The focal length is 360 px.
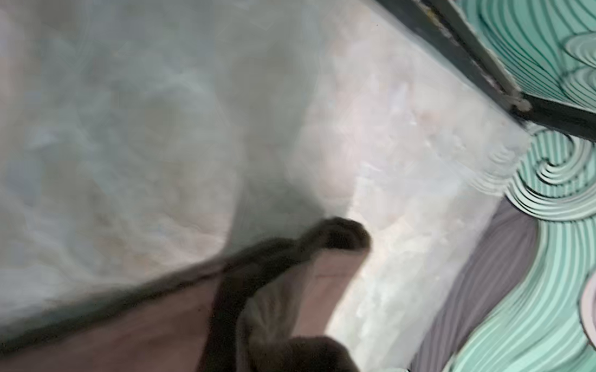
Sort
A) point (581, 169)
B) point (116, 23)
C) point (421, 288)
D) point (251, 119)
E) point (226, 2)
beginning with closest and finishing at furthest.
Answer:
point (116, 23) < point (226, 2) < point (251, 119) < point (421, 288) < point (581, 169)

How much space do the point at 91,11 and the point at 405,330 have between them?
49.3cm

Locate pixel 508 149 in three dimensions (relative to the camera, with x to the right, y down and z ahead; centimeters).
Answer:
(25.2, -3.9, 46.1)

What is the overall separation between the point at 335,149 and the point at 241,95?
0.071 m

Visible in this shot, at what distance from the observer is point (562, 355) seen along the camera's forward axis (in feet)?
1.764

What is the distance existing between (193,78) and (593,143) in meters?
0.601

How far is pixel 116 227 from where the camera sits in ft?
0.373

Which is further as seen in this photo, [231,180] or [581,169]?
[581,169]

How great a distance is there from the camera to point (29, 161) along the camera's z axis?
0.089 meters

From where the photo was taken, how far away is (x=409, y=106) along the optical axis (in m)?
0.228

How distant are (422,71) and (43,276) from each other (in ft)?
0.679

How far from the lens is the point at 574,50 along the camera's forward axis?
12.69 inches

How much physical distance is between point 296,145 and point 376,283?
19.9 cm

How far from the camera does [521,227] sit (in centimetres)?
57.3

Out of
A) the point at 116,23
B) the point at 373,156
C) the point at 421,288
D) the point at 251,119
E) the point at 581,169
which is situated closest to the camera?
the point at 116,23

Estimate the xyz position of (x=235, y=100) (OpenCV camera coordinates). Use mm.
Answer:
(-22, -27, 129)

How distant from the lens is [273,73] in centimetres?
13.8

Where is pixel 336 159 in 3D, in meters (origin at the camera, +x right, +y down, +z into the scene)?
(0.019, -0.012, 0.192)

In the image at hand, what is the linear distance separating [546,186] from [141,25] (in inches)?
24.11

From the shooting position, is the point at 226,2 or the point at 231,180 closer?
the point at 226,2

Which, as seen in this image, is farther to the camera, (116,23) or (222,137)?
(222,137)

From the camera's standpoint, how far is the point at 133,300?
0.427 feet

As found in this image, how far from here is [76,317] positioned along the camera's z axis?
115mm
